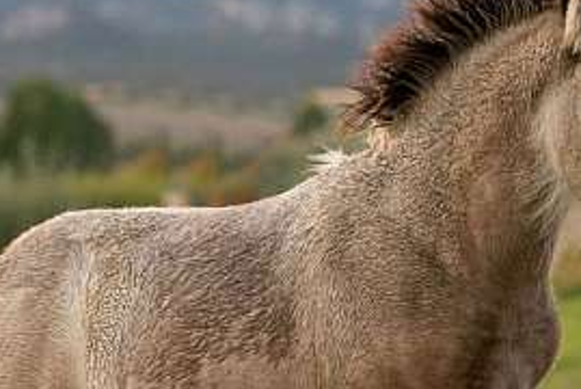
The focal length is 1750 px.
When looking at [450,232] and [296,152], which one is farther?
[296,152]

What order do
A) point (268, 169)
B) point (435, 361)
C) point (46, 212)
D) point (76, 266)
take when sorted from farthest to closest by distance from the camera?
point (268, 169) > point (46, 212) > point (76, 266) > point (435, 361)

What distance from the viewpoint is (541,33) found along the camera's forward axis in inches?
238

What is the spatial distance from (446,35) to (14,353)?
2.05 metres

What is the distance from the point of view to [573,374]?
67.5ft

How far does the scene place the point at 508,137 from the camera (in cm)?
604

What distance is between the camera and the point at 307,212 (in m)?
6.37

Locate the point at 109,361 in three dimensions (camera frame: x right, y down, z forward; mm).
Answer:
(-684, 631, 6609)

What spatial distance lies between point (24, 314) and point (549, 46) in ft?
7.56

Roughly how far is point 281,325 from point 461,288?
0.68m

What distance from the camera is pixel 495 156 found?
238 inches

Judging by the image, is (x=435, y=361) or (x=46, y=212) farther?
(x=46, y=212)

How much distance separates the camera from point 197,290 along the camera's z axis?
6.50m

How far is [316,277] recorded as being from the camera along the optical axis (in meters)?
6.15

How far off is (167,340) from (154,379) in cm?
15

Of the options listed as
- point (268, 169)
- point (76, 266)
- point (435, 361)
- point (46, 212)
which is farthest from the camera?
point (268, 169)

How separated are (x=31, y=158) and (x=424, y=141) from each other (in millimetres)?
42101

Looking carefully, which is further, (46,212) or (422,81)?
(46,212)

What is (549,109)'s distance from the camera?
5.91 m

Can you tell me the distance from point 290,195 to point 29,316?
113cm

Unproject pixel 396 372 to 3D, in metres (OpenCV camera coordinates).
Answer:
(0.36, 0.60, 5.86)

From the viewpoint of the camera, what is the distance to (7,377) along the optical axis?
264 inches

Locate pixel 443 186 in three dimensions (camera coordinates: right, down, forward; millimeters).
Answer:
(539, -27, 6125)
